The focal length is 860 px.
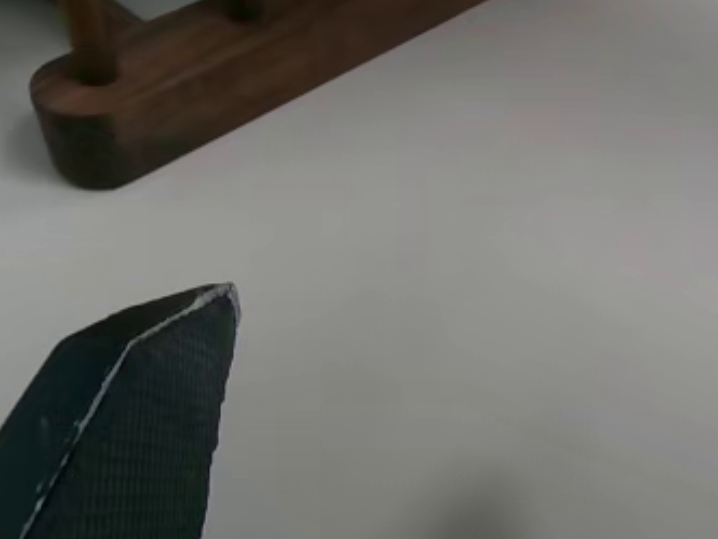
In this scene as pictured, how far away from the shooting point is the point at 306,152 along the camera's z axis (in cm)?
20.9

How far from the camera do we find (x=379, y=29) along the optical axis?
22.8 centimetres

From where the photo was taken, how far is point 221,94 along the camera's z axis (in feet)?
0.660

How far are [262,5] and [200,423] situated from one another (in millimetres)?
136

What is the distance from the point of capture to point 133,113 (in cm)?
18.6

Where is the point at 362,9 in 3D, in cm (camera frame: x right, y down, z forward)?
(0.1, -6.7, 21.9)

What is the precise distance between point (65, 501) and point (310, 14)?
0.537 ft

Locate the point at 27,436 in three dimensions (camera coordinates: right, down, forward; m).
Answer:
(-0.025, 0.013, 0.069)

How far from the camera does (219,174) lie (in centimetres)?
20.3

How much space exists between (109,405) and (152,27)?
14.7 centimetres

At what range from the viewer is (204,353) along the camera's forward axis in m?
0.095

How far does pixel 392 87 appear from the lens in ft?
0.744

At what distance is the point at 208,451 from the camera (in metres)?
0.097

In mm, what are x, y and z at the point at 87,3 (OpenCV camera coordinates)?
(-53, -53, 174)

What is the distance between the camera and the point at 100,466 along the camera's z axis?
7.0 centimetres
